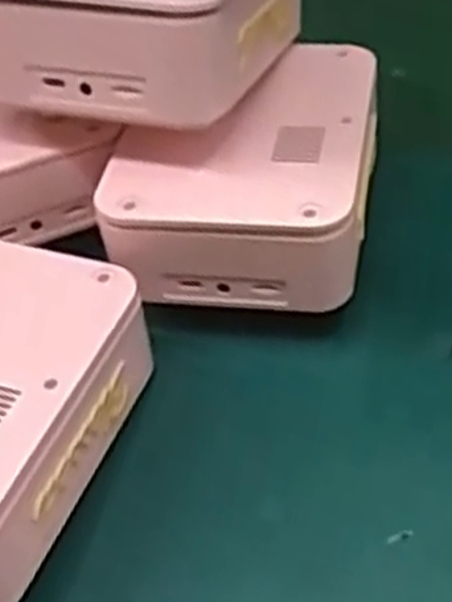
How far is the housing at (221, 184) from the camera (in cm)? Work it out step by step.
Opposite edges: (100, 178), (370, 176)
True span: about 11.2 cm
Apparent span = sqrt((370 - 100)^2 + (178 - 176)^2) = 270 px
Focal length: about 990 px
Distance from the camera = focal length * true span / apparent span = 990 * 11.2 / 270 = 41.1 cm
